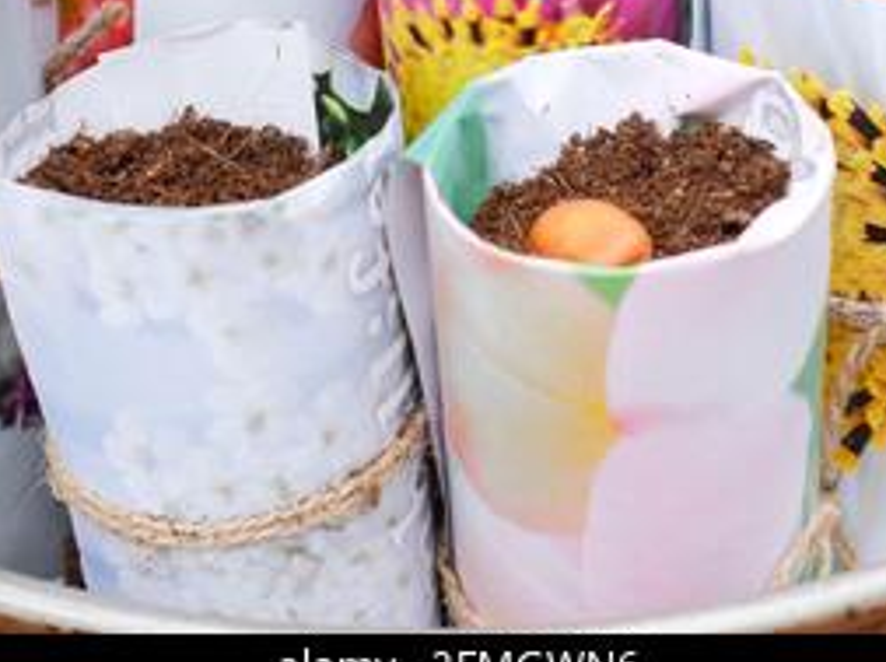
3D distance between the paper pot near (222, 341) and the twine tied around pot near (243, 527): 0.03 m
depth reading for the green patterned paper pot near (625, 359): 0.61 m
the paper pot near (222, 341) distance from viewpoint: 0.63 m
